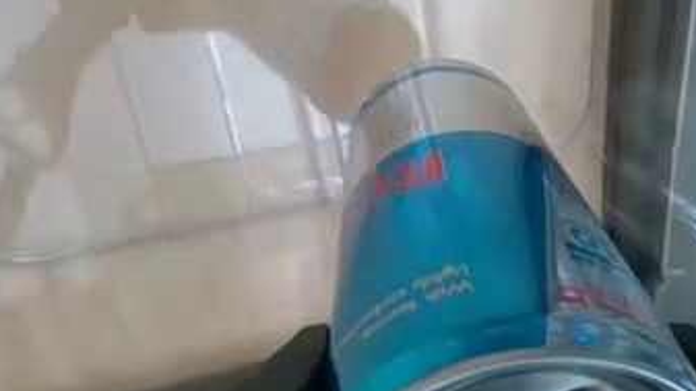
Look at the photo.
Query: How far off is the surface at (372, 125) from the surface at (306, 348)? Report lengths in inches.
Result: 2.6 in
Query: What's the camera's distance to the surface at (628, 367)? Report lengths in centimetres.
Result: 7.3 cm
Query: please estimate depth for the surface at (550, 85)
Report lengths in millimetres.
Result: 253 mm
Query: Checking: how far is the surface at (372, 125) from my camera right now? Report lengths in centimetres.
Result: 15.1 cm
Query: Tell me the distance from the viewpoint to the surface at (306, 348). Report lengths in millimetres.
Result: 99 mm
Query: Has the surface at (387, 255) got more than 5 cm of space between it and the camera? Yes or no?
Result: Yes
